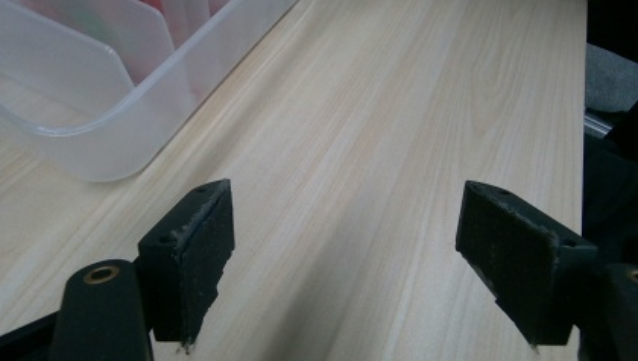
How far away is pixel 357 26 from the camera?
24.7cm

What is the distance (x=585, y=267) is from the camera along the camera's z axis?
6.4cm

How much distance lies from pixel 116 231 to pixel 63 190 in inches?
1.35

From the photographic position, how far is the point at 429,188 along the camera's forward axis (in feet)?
0.602

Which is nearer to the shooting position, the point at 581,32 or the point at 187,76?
the point at 187,76

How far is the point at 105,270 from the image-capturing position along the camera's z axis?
64 millimetres

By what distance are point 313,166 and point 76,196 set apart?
115 mm

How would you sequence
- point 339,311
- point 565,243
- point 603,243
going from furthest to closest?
point 603,243
point 339,311
point 565,243

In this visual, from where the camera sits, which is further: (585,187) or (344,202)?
(585,187)

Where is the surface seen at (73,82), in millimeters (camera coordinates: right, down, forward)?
(-111, -44, 148)

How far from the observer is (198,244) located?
7.2cm

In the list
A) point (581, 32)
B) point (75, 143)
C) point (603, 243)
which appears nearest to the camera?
point (75, 143)

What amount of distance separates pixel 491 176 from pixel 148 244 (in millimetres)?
188

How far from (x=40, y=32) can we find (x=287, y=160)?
115 mm

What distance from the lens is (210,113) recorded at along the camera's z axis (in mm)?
187

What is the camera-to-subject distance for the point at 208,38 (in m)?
0.150

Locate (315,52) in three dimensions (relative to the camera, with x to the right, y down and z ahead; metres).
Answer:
(-0.003, -0.088, 0.226)

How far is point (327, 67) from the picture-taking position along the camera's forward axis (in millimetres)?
220

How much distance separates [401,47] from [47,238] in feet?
0.783

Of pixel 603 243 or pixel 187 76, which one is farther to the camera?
pixel 603 243

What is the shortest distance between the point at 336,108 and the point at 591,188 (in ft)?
0.845

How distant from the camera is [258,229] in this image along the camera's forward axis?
158 millimetres

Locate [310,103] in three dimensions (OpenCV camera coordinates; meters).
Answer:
(-0.005, -0.047, 0.202)
